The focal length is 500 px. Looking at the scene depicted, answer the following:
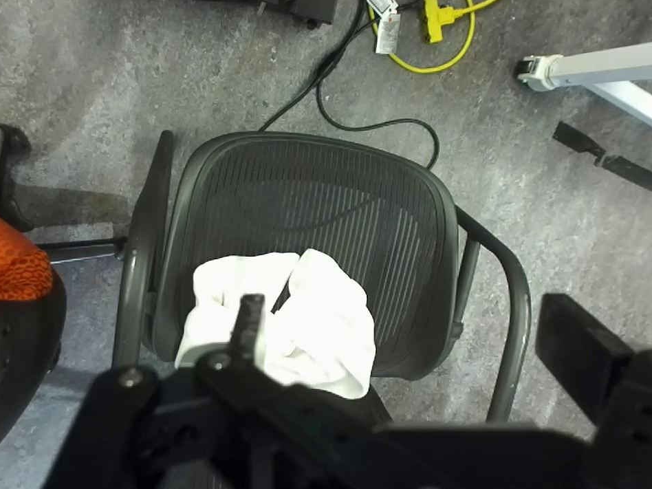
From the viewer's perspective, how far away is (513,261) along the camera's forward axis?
0.766 m

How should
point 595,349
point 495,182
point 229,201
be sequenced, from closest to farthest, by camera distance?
point 595,349
point 229,201
point 495,182

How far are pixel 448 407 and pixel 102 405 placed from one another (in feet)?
4.998

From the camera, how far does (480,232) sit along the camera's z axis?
0.855 metres

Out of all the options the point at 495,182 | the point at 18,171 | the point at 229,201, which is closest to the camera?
the point at 229,201

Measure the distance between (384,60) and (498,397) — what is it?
86.2 cm

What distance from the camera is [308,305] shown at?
0.840 metres

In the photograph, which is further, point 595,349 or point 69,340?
point 69,340

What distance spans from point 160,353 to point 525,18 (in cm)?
117.5

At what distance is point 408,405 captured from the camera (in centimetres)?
146.9

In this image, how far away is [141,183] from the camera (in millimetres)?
1239

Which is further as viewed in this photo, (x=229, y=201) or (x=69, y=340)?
(x=69, y=340)

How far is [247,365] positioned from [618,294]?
65.93 inches

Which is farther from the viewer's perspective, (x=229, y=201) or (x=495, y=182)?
(x=495, y=182)

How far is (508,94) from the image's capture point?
1340 millimetres

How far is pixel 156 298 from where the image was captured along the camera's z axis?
2.573 ft

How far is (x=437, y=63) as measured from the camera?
1.283m

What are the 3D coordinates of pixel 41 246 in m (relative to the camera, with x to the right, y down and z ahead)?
(-0.674, 0.005, 1.164)

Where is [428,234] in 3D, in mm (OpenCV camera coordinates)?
(179, -18, 891)

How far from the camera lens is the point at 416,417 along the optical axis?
148.4 centimetres

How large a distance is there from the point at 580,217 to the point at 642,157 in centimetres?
24.0

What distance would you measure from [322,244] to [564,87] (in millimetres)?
905

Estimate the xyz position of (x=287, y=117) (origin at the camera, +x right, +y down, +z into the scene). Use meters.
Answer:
(-0.098, -0.315, 1.253)
